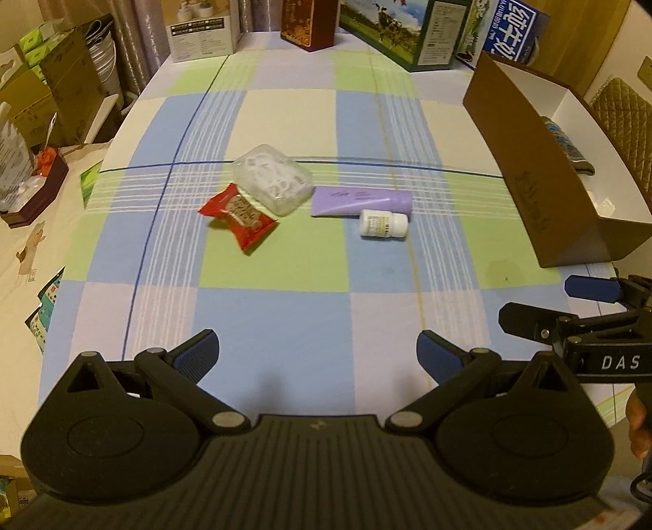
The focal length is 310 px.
### Let's figure out how wide the white bottle seen at (377, 223) is. Give it in metres.
Just about 0.026 m.

### How long does the white bottle seen at (377, 223) measure from end to end? Give it in metres.
It comes to about 0.051 m.

### How distant is the white bottle seen at (377, 223) from the red snack pack seen at (247, 223)? Give it in metres.
They're about 0.128 m apart.

